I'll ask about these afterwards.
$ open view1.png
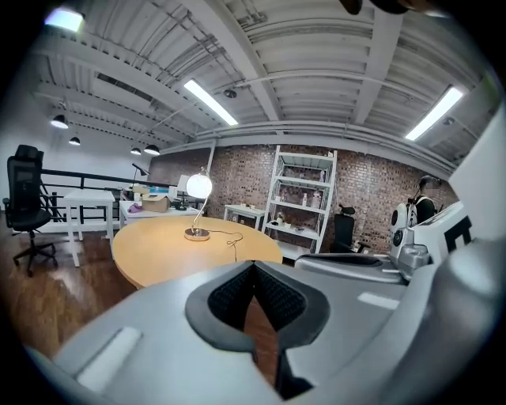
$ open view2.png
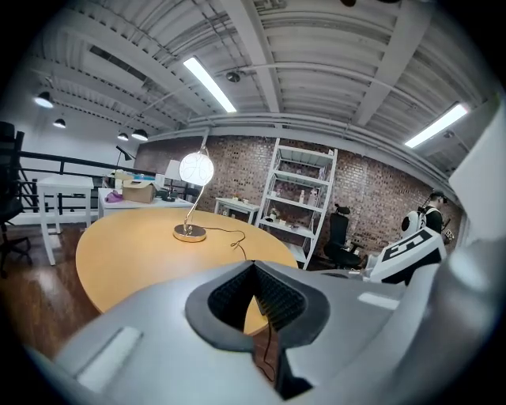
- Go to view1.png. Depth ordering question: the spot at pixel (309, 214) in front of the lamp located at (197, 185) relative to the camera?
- nope
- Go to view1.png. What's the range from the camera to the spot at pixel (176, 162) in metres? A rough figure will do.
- 4.3 m
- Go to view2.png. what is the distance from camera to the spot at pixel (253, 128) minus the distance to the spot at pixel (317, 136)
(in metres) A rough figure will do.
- 0.5 m
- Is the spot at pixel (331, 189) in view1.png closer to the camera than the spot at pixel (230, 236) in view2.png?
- nope
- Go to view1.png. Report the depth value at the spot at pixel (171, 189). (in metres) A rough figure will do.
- 1.6 m
